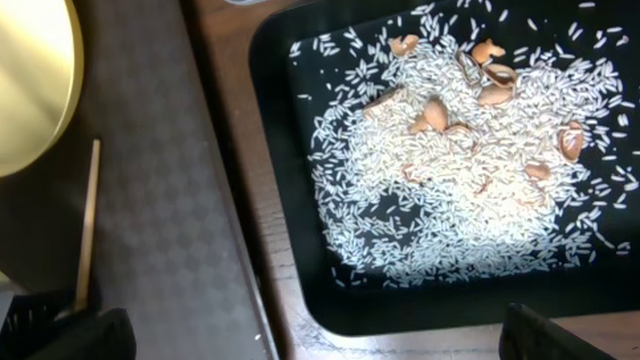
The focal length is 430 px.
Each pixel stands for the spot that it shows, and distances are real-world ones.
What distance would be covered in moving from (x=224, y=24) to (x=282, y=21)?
0.157 ft

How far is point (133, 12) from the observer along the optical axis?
0.933 ft

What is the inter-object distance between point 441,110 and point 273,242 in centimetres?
13.9

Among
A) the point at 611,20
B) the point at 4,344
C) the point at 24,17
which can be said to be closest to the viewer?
the point at 611,20

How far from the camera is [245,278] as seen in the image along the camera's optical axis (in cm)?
30.0

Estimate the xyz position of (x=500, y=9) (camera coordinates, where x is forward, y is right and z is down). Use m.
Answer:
(0.239, 0.099, -0.093)

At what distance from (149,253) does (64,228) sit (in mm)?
75

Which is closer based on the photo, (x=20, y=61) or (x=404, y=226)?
(x=404, y=226)

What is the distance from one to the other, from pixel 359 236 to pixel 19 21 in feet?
0.937

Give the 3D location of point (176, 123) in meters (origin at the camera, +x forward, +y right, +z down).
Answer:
(0.292, -0.098, -0.038)

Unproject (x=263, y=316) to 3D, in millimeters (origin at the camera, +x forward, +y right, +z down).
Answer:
(298, -40, 96)

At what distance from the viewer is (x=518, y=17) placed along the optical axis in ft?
0.780

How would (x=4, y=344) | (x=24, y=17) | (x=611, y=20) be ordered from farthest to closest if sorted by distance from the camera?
(x=24, y=17)
(x=4, y=344)
(x=611, y=20)

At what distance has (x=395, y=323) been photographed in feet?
0.841

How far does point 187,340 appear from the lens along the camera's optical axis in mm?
320

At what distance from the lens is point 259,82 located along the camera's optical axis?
0.825ft

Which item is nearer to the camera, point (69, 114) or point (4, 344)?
point (4, 344)

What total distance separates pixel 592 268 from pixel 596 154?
6.5 cm

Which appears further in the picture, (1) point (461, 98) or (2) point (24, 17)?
(2) point (24, 17)

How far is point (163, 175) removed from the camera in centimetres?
30.1

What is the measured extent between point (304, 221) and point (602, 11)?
201mm

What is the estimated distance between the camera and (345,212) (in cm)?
27.7

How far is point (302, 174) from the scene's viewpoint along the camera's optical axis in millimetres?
276
